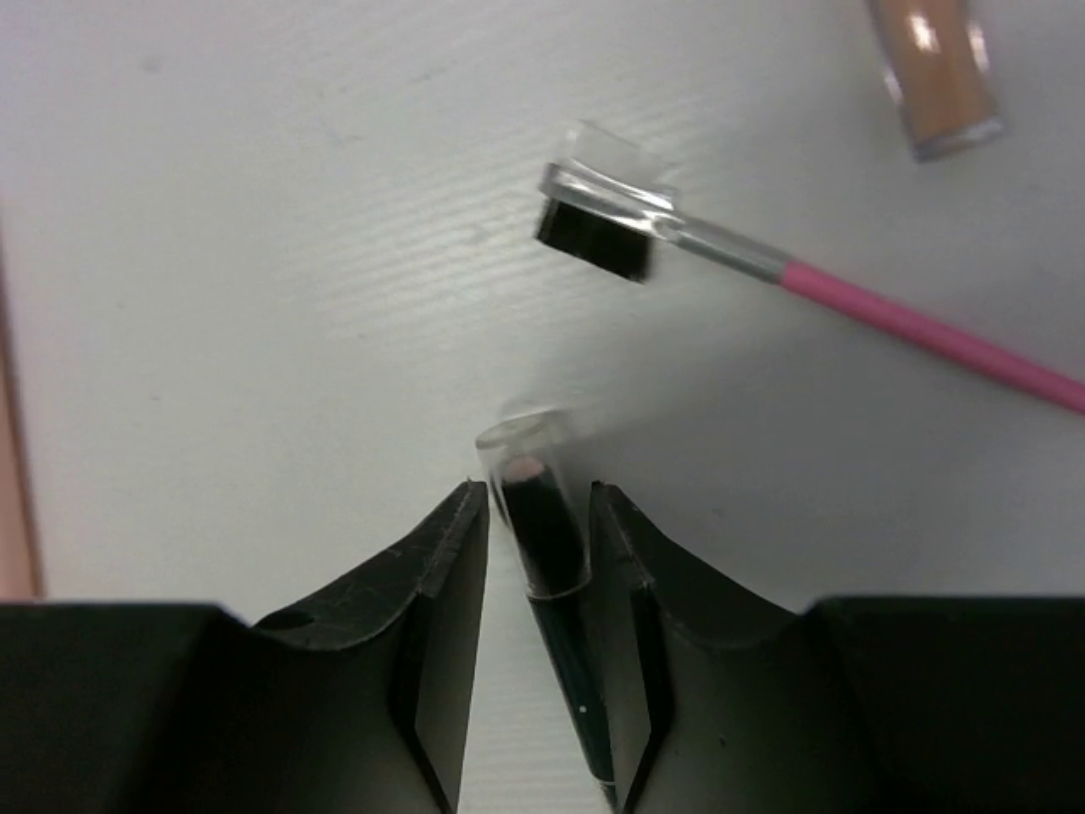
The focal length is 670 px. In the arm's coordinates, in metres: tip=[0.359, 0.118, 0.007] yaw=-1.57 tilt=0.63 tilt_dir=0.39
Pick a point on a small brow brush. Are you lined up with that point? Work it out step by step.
Small brow brush: pixel (607, 204)
Going straight down, the gripper lands at: (536, 497)
Offset right in the picture: about 0.014 m
Offset up in the picture: about 0.063 m
Picture right, in the arm's axes = (cos(yaw), sin(yaw)) = (cos(-1.57), sin(-1.57)) = (0.001, -1.000)
Picture up, in the arm's axes = (-sin(yaw), cos(yaw)) = (1.000, 0.001)
Move = offset right * picture right + offset up * picture up = 0.014 * (0.001, -1.000) + 0.063 * (1.000, 0.001) = (0.063, -0.014) m
New position = tip + move = (0.359, 0.118) + (0.063, -0.014) = (0.422, 0.104) m
Distance to move = sqrt(0.063^2 + (-0.014)^2) = 0.065 m
Lined up (within 0.02 m)? 0.065 >= 0.02, so no
